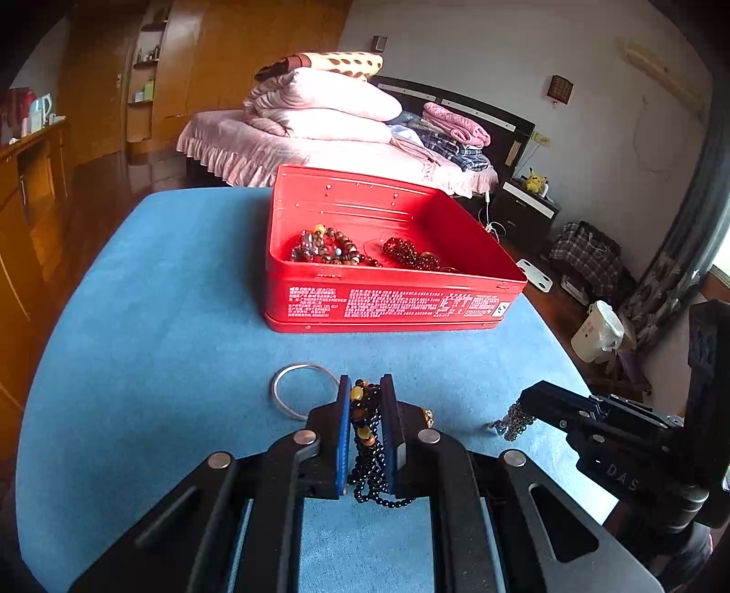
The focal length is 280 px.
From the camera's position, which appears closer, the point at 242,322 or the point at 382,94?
the point at 242,322

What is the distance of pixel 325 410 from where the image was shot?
3.75 inches

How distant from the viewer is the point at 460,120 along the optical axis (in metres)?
1.401

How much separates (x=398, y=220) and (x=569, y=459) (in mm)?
394

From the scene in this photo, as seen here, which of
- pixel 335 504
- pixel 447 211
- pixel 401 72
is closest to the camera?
pixel 335 504

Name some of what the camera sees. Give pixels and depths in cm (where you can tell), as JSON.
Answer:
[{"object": "silver bangle", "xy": [299, 394]}, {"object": "silver chain", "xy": [513, 418]}, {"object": "black bead strand", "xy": [372, 456]}, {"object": "red tin box", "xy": [392, 303], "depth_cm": 21.9}]

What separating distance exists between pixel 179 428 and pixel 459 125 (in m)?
1.914

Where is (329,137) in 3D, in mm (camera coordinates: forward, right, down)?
(1025, -150, -737)

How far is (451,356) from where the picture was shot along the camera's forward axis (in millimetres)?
242

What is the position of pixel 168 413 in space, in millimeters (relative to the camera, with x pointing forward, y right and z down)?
(141, -129, 67)

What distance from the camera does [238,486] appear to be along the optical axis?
0.063 metres

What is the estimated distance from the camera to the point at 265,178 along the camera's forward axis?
0.930 meters

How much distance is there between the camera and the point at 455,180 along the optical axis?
5.027 feet

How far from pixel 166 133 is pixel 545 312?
375.0 cm

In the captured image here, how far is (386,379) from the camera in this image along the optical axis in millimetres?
115

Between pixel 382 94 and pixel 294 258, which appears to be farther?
pixel 382 94

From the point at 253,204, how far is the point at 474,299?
0.317m

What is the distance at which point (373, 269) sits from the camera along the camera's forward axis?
19.1cm
